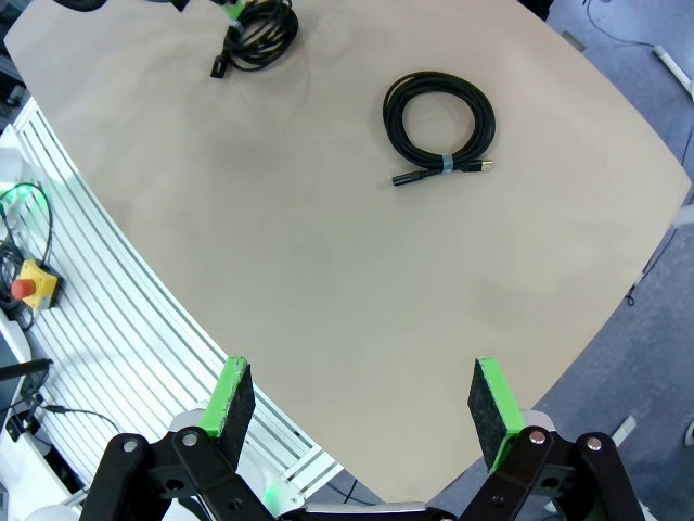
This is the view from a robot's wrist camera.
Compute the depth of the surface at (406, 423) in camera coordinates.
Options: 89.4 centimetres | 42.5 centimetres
42.5 centimetres
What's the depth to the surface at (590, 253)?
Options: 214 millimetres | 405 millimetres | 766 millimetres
405 millimetres
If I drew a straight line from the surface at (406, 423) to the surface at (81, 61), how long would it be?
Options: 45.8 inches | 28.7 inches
28.7 inches
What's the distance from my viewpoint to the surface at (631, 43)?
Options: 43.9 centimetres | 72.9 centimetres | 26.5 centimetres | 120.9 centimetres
120.9 centimetres
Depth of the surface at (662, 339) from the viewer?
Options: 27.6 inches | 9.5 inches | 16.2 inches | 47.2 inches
47.2 inches
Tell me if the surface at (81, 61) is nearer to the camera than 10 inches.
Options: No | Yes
No
